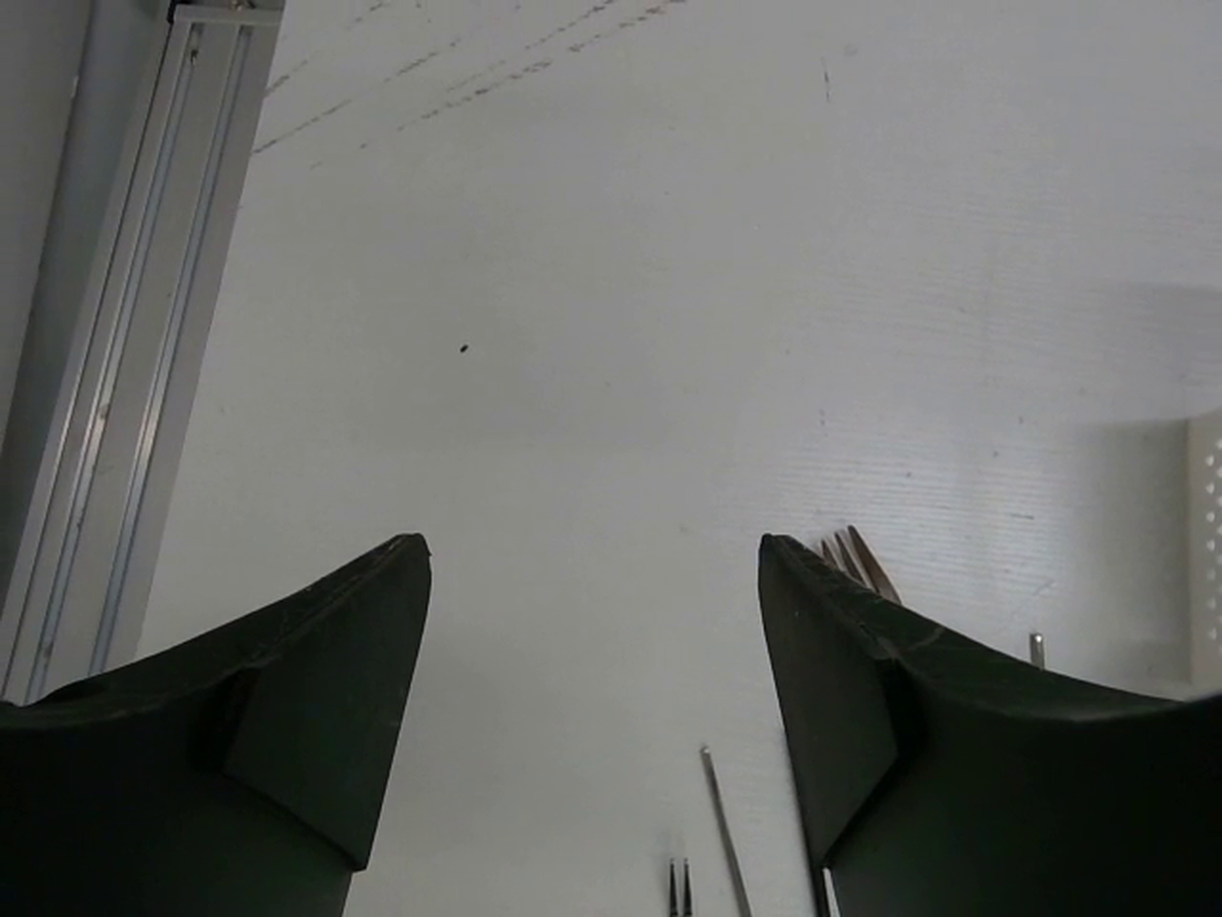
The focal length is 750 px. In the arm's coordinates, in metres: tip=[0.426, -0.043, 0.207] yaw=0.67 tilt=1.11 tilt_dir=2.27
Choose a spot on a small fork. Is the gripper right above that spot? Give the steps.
Small fork: at (846, 553)
Spot straight below the gripper: (631, 600)
Offset right in the image ≈ 0.095 m
Offset up in the image ≈ 0.019 m
Image right, in the arm's axes = (cos(yaw), sin(yaw)) = (cos(0.67), sin(0.67)) = (0.784, 0.621)
Image up, in the arm's axes = (-sin(yaw), cos(yaw)) = (-0.621, 0.784)
Move = offset right × image right + offset up × image up = 0.095 × (0.784, 0.621) + 0.019 × (-0.621, 0.784) = (0.063, 0.074) m
New position = tip + move = (0.426, -0.043) + (0.063, 0.074) = (0.489, 0.031) m
Distance to move = √(0.063² + 0.074²) = 0.097 m
Lined up (within 0.02 m)? 0.097 ≥ 0.02, so no
